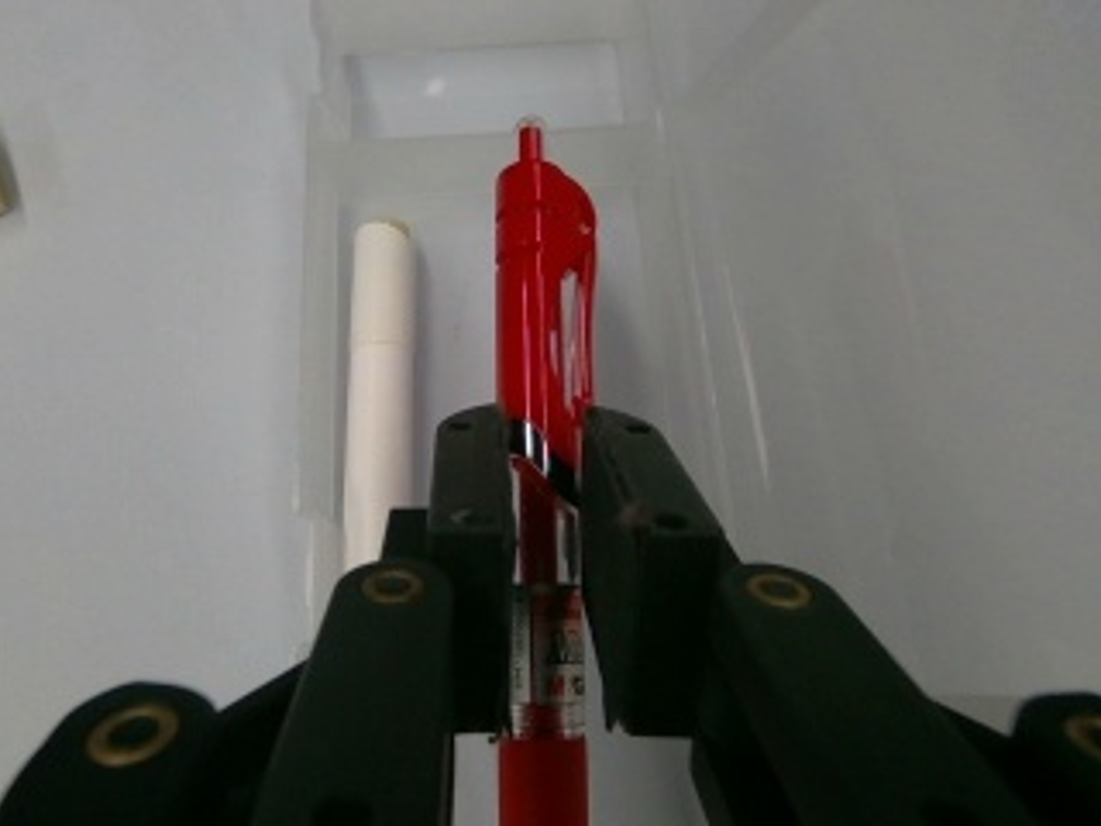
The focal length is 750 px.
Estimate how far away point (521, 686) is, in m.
0.085
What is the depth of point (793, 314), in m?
0.154
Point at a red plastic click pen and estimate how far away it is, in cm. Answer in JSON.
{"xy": [545, 211], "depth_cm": 9.6}
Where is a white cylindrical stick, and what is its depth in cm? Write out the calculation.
Pixel: (383, 283)
Opposite edges: (350, 395), (412, 396)
Apparent size = √((412 − 350)² + (396 − 395)²) = 62 px
Actual size ≈ 1.2 cm
Depth = focal length × actual size / apparent size = 750 × 1.2 / 62 = 14.5 cm
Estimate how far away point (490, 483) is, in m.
0.081
